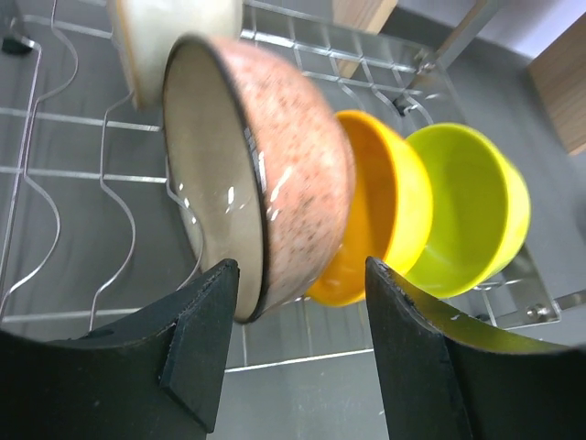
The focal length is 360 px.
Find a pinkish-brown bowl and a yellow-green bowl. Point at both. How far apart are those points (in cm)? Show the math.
Pinkish-brown bowl: at (261, 159), depth ≈ 11.7 cm
Yellow-green bowl: at (481, 194), depth ≈ 24.1 cm
Difference across the image ≈ 13.6 cm
Depth difference = 24.1 - 11.7 = 12.4 cm
Straight-line distance = √(difference across the image² + depth difference²) = √(13.6² + 12.4²) = 18.4 cm
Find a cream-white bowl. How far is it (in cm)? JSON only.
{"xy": [147, 27], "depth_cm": 16.3}
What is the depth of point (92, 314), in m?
0.21
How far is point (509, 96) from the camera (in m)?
0.55
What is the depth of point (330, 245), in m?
0.15
